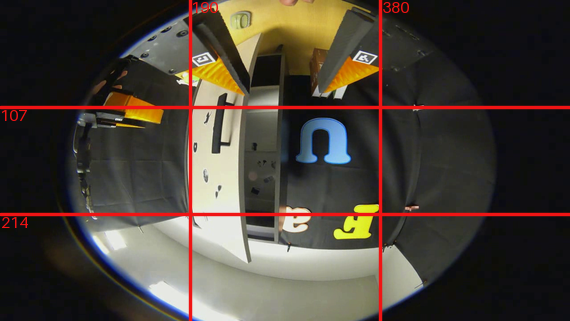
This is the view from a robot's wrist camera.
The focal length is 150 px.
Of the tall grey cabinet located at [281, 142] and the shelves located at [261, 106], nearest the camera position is the tall grey cabinet.
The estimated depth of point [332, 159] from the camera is 84.0 cm.
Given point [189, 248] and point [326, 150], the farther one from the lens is point [189, 248].
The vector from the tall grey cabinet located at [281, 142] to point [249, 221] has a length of 41.6 cm.
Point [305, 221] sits 88.8 cm from the camera.
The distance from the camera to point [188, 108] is 100.9 cm.
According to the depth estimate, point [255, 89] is 47.6 cm from the camera.
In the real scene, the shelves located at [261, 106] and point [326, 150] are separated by 47.8 cm, point to point.
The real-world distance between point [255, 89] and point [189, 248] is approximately 215.6 cm.
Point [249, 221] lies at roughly 55.8 cm from the camera.
